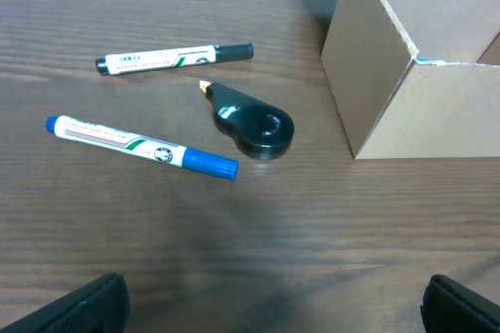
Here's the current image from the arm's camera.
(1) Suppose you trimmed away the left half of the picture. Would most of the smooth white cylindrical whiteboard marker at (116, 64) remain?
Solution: no
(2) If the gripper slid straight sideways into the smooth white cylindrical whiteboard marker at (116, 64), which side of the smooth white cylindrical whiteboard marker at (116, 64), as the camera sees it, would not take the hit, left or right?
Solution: left
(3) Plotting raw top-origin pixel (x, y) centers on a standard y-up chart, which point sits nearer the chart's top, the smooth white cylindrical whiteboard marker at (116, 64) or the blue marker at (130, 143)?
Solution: the blue marker
